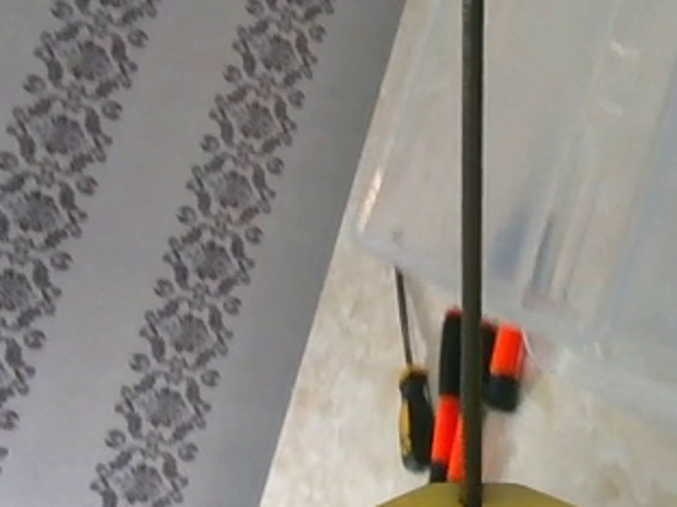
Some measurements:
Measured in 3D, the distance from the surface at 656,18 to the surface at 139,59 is 17.2 inches.
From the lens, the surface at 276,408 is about 28.5 inches away.
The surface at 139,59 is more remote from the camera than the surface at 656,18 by 12.8 inches.
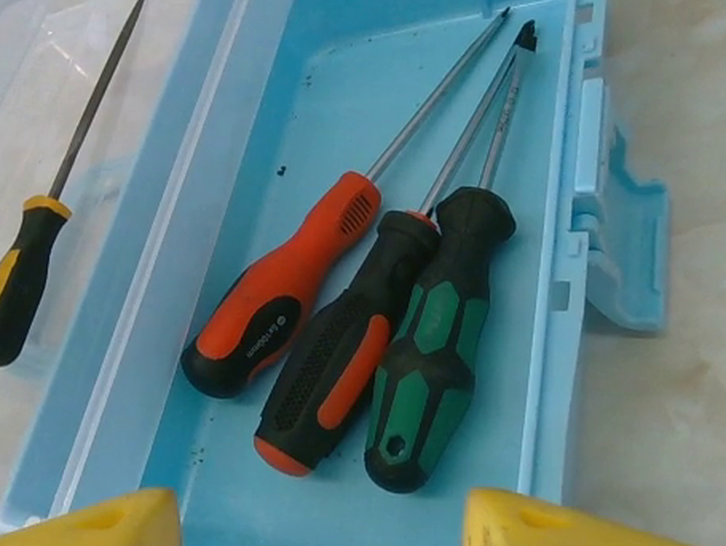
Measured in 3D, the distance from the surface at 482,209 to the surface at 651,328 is 2.4 inches.
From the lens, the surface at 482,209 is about 8.3 inches away.
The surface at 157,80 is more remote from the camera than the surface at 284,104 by 2.9 inches.
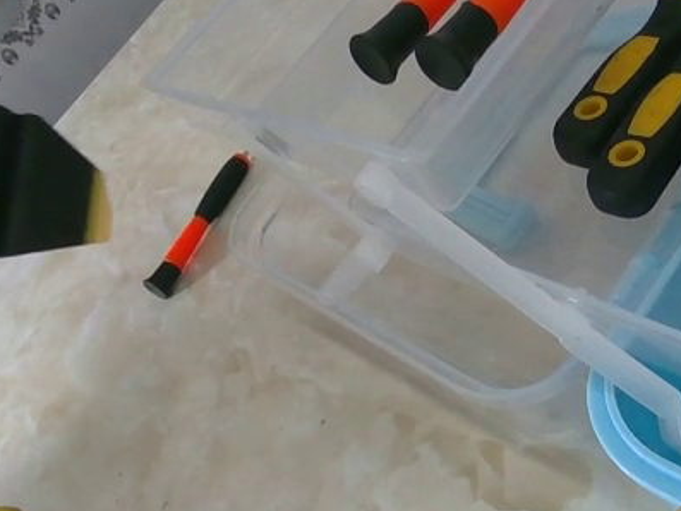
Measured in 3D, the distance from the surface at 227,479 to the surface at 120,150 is 11.8 inches.
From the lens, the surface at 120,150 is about 19.5 inches away.
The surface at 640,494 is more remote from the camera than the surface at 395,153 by 2.0 inches.
